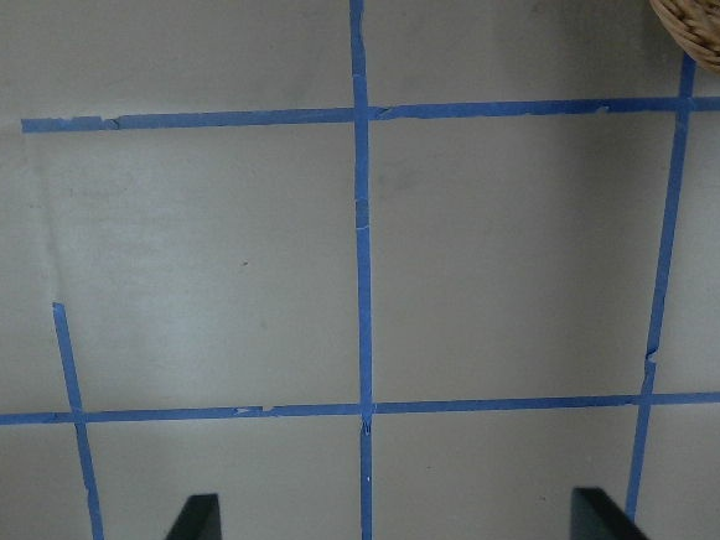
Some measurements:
- Looking down from my wrist, is the basket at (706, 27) off to my left? Yes or no?
- No
- How much further along its pointing direction must the tool tip go to reach the level of the basket? A rough figure will do.
- 20 cm
